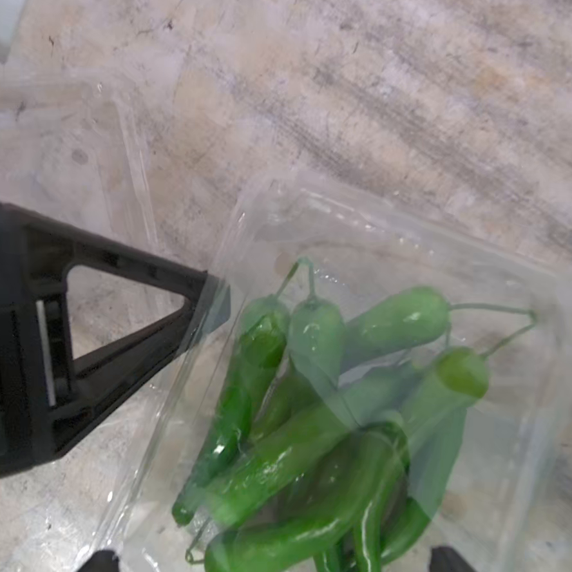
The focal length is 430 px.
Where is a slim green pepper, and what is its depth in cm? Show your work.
Pixel: (294, 448)
Endpoints: (292, 418), (323, 456)
Size in the image = √((323 − 292)² + (456 − 418)²) = 49 px
Real size ≈ 1.8 cm
Depth = focal length × real size ÷ size in the image = 430 × 1.8 ÷ 49 = 15.8 cm
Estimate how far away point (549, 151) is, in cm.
23.1
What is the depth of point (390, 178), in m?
0.23
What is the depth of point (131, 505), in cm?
20.9
